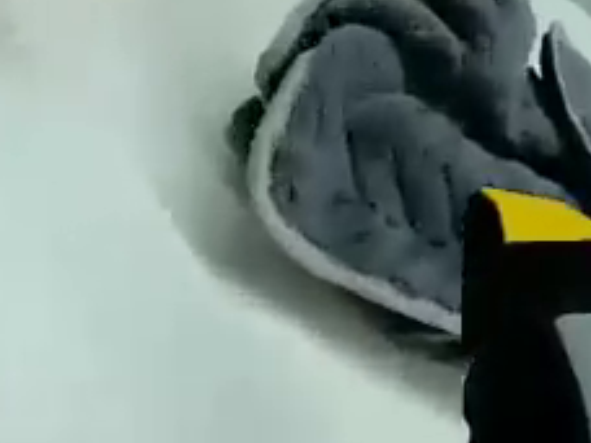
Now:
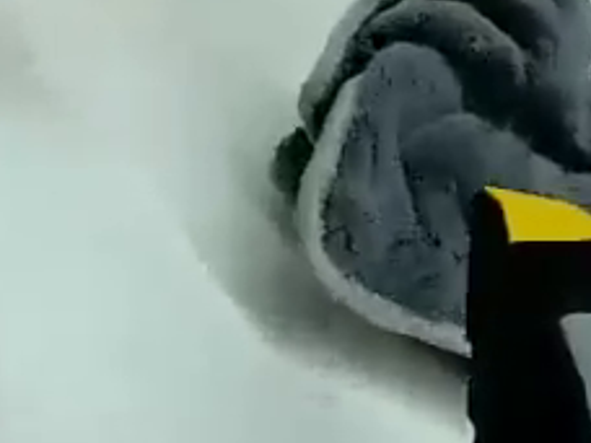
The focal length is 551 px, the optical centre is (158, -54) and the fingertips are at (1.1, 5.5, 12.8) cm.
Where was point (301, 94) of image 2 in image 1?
[259, 63]
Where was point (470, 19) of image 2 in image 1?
[416, 10]
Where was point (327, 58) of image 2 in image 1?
[286, 32]
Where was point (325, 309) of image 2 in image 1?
[270, 259]
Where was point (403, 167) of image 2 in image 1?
[346, 135]
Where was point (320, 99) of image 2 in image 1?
[275, 69]
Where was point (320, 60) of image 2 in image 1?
[278, 34]
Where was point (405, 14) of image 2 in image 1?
[359, 0]
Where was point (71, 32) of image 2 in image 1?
out of view
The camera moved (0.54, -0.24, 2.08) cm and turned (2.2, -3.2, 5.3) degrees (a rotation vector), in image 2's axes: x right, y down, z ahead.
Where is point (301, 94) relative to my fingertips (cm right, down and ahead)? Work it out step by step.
In image 1: (259, 63)
Lens distortion: too large to triangulate
Depth: about 18.5 cm
Right of the camera: about 5.1 cm
Down from the camera: about 5.2 cm
Offset = (right, down, depth) - fingertips = (5.1, 5.2, 18.5) - (1.1, 5.5, 12.8) = (4.0, -0.3, 5.7) cm
Between the fingers? no
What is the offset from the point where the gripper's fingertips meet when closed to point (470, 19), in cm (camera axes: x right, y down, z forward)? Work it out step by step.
In image 1: (416, 10)
Lens distortion: too large to triangulate
Depth: about 16.6 cm
Right of the camera: about 10.7 cm
Down from the camera: about 2.5 cm
Offset = (right, down, depth) - fingertips = (10.7, 2.5, 16.6) - (1.1, 5.5, 12.8) = (9.6, -3.0, 3.8) cm
Between the fingers? no
